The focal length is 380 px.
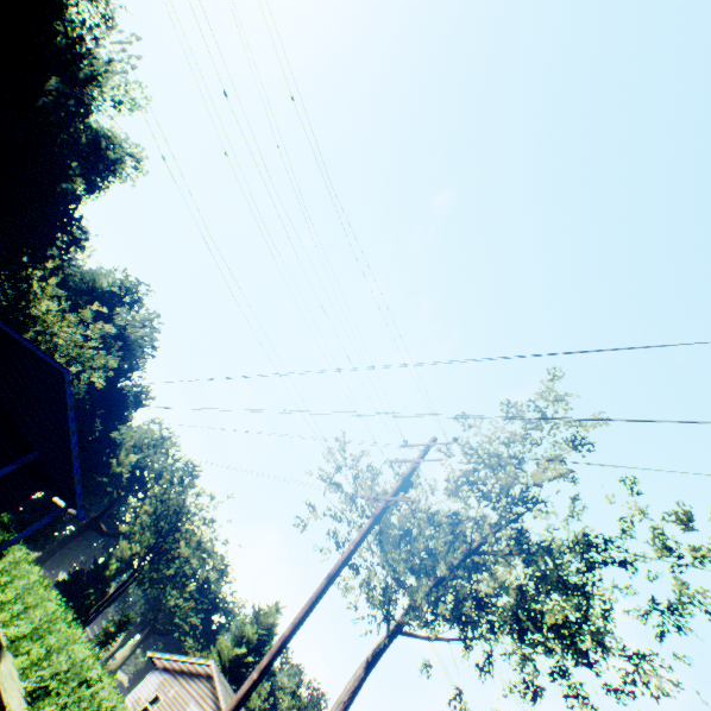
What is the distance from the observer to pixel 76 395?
49.1m

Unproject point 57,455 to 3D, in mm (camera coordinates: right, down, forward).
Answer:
(-12090, 4089, 15304)

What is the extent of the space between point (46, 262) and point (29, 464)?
6327 centimetres

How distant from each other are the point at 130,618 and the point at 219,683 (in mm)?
43786

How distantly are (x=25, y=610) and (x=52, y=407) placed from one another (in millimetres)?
13844

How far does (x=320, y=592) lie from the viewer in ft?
27.5

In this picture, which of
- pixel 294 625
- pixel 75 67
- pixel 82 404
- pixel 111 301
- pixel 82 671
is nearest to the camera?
pixel 294 625

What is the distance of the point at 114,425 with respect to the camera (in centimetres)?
7000

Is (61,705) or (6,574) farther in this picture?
(6,574)

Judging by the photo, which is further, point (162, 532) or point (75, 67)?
point (162, 532)

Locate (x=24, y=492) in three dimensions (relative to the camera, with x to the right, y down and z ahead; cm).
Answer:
(-1598, 664, 1816)

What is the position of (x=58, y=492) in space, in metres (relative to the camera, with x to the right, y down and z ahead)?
(-13.24, 6.14, 16.82)

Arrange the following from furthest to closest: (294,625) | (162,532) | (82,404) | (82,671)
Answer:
(162,532) > (82,404) > (82,671) > (294,625)

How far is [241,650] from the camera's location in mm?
61557

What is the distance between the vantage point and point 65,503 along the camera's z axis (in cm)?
1702

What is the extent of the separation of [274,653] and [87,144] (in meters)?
63.3

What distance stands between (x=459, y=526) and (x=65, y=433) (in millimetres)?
16032

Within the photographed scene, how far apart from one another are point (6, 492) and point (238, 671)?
197ft

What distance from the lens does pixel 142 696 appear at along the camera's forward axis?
86.7 feet

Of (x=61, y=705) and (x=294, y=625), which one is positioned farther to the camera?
(x=61, y=705)

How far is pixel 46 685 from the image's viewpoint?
55.0 ft

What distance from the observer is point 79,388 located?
181ft

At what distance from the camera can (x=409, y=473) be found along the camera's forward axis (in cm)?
1128
